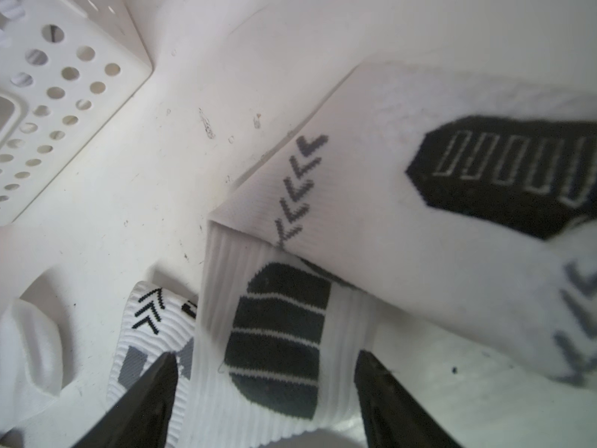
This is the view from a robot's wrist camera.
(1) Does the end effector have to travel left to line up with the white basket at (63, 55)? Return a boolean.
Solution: True
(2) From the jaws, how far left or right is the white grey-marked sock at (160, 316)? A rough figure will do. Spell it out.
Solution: Six centimetres to the left.
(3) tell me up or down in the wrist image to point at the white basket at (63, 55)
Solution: Up.
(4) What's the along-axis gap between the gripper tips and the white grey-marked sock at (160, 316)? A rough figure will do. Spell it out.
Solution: Four centimetres.
